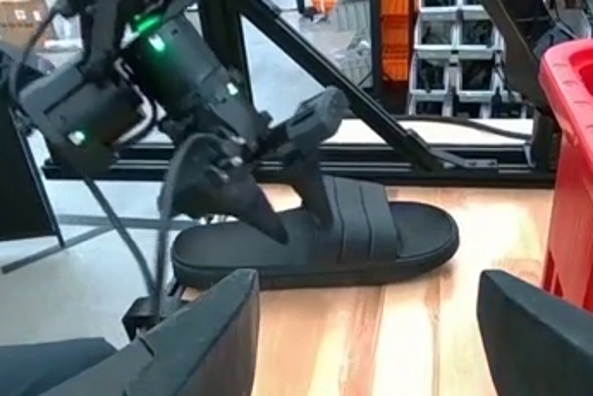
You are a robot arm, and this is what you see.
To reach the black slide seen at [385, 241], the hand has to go right.
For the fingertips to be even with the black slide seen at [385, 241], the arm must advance 13.4 inches.
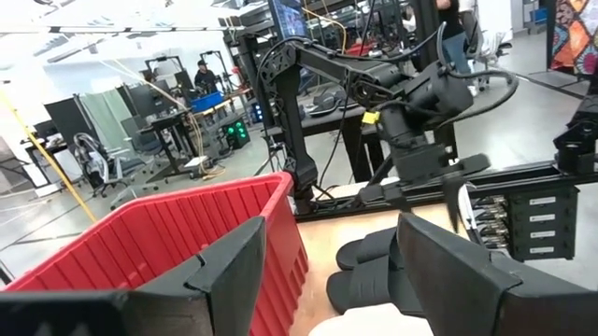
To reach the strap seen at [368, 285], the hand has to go right.
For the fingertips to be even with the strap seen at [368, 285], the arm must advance 11.0 inches.
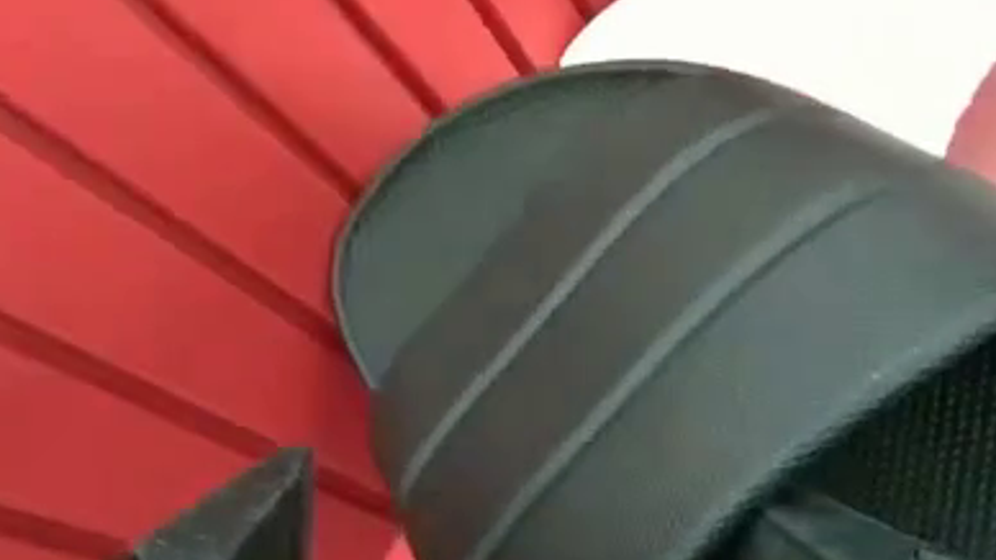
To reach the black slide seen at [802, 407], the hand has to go right.
